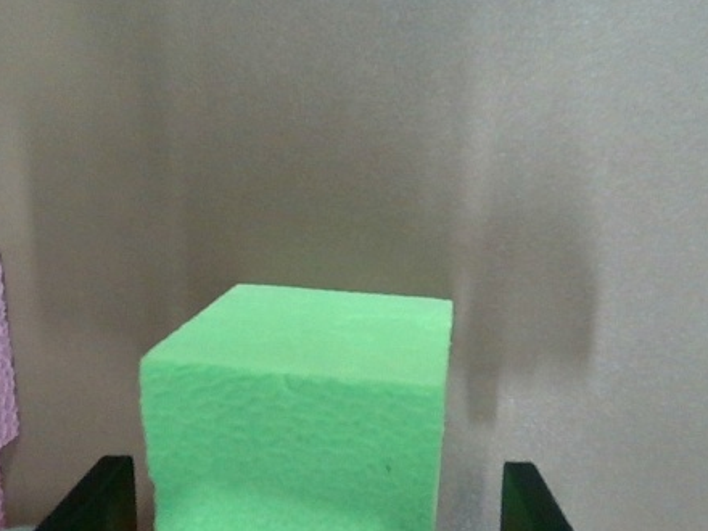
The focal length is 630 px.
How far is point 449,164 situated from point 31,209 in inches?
4.73

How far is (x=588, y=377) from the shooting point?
170 millimetres

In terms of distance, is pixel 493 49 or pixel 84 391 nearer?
pixel 493 49

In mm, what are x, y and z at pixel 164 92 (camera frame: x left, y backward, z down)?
(51, -168, -47)

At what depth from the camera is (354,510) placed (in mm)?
116

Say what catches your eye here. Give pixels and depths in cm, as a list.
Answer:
- green cube [298, 462]: 11.5 cm

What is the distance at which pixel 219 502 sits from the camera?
0.119m

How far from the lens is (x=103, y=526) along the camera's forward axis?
133mm

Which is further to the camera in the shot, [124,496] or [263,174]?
[263,174]

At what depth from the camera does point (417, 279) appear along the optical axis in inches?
6.70

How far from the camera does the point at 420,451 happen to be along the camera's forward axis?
11.2cm

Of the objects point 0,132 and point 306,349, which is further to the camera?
point 0,132

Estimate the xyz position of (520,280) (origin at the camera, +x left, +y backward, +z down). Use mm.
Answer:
(-45, -167, 4)

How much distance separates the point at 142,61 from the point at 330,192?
0.202ft

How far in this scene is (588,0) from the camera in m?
0.150

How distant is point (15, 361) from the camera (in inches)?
7.54

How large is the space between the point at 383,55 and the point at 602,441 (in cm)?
12.1

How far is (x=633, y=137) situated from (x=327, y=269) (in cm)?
8.6
